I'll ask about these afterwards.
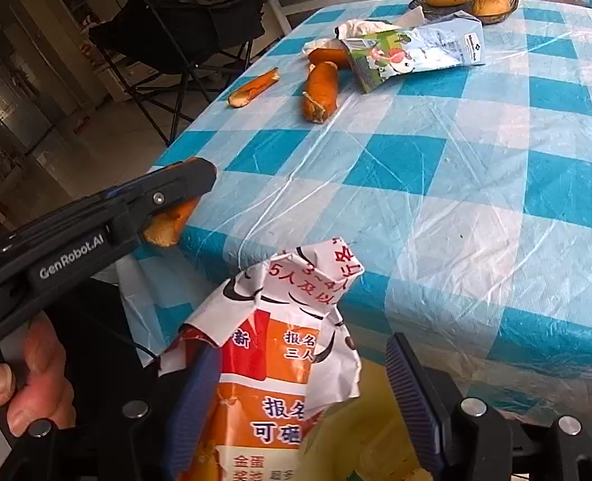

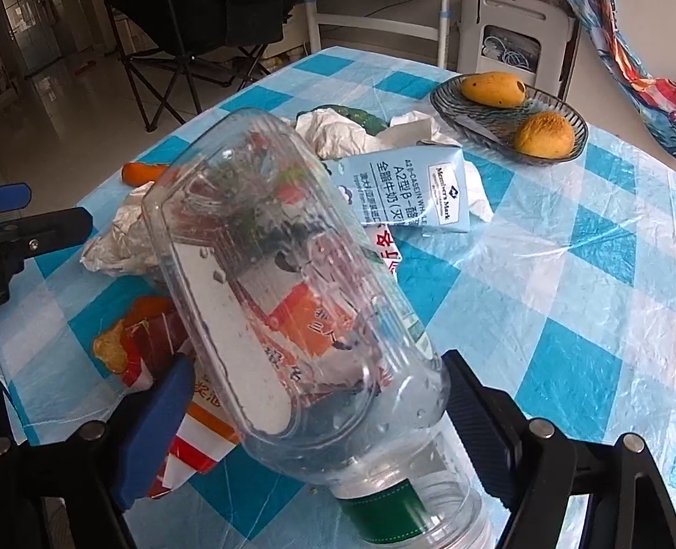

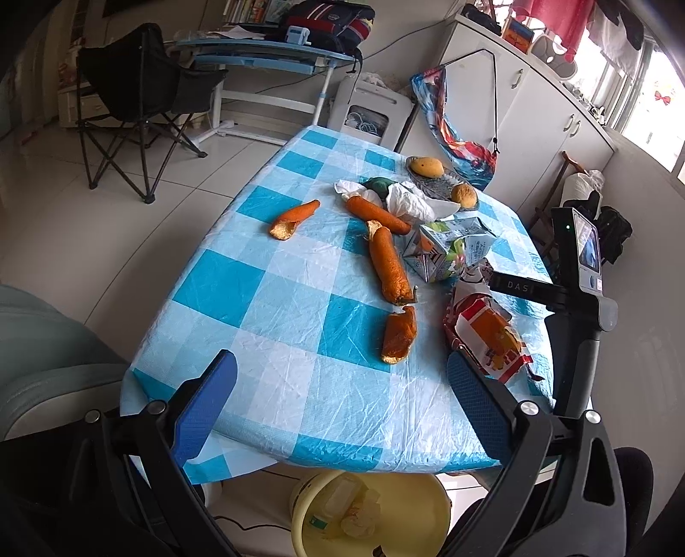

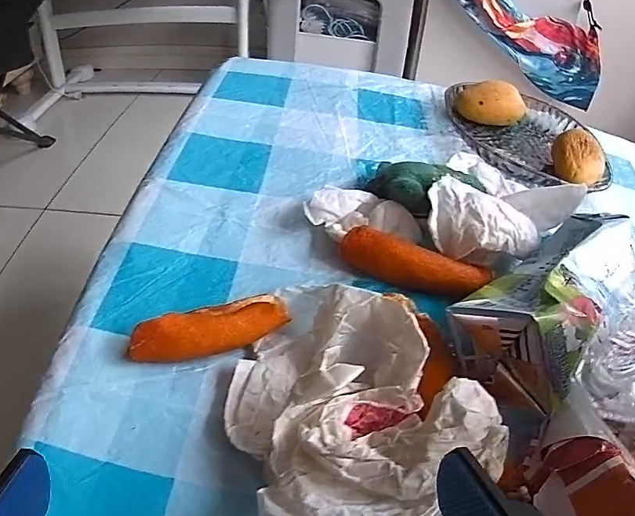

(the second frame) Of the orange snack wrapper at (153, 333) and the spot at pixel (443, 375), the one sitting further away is the orange snack wrapper at (153, 333).
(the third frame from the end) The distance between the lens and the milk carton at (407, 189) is 165 millimeters.
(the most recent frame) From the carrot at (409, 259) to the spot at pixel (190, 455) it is 130 millimeters.
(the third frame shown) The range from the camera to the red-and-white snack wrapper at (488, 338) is 190 millimeters.
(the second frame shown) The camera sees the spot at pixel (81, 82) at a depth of 2054 millimeters.
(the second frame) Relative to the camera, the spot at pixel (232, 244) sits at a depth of 93 millimeters.
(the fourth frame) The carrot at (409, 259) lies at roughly 224 millimeters from the camera.
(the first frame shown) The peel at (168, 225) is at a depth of 167 millimeters.
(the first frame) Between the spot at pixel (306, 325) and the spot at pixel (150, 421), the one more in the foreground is the spot at pixel (150, 421).
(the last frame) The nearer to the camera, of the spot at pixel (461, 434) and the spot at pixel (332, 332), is the spot at pixel (461, 434).
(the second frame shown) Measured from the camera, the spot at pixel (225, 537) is 109 millimeters away.
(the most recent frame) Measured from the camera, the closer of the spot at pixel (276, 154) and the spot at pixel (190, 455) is the spot at pixel (190, 455).
